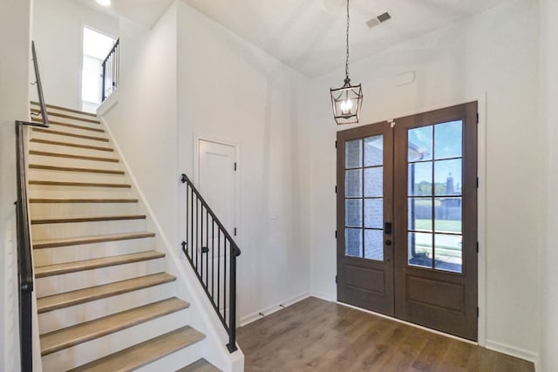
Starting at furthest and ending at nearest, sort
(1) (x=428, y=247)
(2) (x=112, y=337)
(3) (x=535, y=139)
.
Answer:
(1) (x=428, y=247) → (3) (x=535, y=139) → (2) (x=112, y=337)

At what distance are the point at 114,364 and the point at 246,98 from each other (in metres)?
2.95

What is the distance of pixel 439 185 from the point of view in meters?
3.11

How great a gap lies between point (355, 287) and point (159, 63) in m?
3.78

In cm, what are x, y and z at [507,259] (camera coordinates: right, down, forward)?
(226, 72, 268)

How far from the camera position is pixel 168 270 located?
2.78 meters

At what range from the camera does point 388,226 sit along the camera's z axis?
3.47 metres

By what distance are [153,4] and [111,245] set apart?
2.57 m

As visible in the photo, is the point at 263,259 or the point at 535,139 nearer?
the point at 535,139

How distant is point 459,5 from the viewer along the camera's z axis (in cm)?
280

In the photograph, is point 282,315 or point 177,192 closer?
point 177,192

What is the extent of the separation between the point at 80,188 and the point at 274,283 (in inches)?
105

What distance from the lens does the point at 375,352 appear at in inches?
105

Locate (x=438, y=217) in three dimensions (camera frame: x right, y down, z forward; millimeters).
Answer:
(1826, 360, 3115)

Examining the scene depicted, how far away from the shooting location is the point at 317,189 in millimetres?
4301

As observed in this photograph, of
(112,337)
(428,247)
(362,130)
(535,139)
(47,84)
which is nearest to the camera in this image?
(112,337)

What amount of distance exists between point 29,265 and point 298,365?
7.33 ft

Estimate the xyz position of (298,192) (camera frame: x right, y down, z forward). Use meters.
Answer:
(0.30, 0.09, 4.18)

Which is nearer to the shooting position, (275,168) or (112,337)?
(112,337)

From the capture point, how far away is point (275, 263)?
378cm

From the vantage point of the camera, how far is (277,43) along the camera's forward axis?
11.6ft

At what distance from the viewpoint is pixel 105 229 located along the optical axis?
2.91m

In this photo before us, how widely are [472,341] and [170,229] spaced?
133 inches
